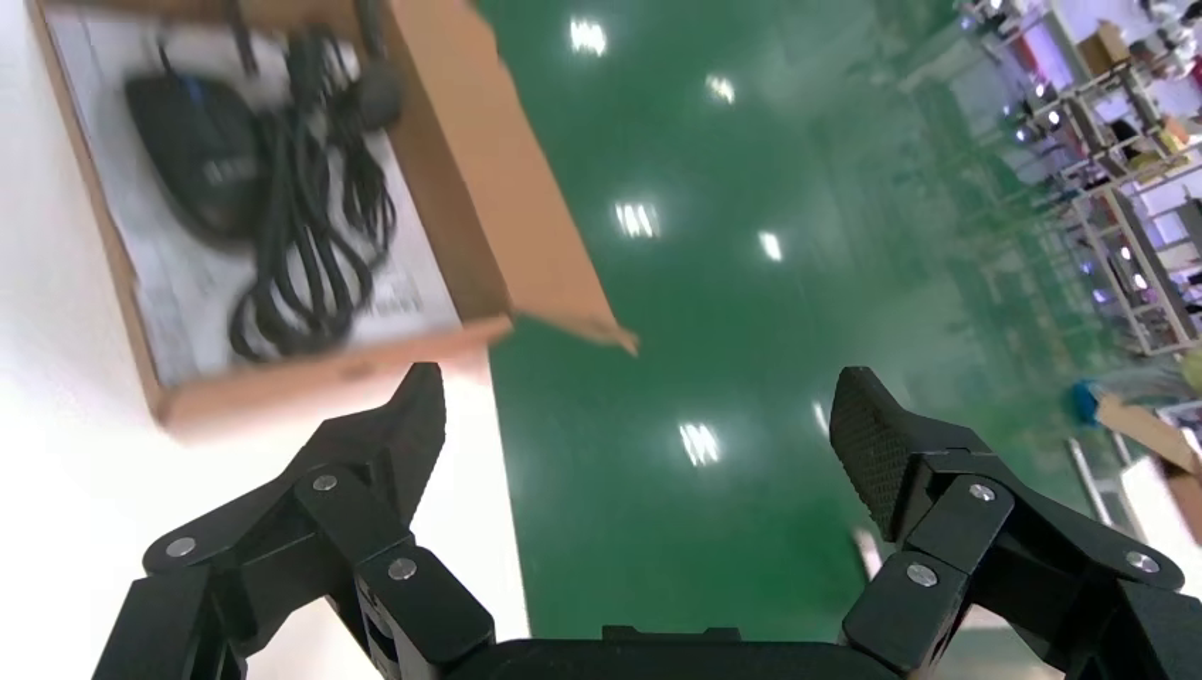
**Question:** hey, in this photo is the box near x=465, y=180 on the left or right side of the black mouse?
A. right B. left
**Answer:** A.

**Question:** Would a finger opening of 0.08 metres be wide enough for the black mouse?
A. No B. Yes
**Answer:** B.

